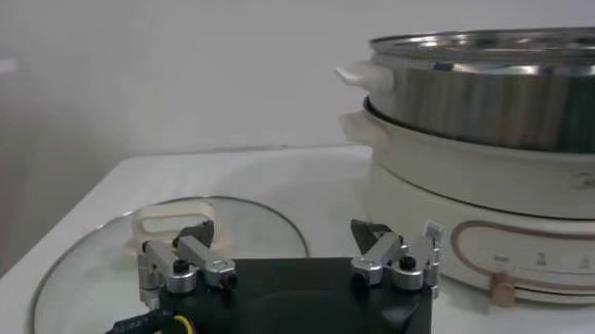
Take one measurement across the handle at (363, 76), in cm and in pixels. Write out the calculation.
Real size ≈ 5.4 cm
Edge pixels: (337, 76), (393, 76)
Size in the image = 393 − 337 = 56 px
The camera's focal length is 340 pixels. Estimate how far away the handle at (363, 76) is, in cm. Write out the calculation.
Depth = focal length × real size ÷ size in the image = 340 × 5.4 ÷ 56 = 32.8 cm
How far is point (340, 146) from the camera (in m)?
0.690
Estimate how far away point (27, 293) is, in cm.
34.6
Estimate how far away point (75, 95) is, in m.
0.660
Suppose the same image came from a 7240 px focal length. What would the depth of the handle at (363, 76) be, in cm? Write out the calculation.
Depth = focal length × real size ÷ size in the image = 7240 × 5.4 ÷ 56 = 698.1 cm
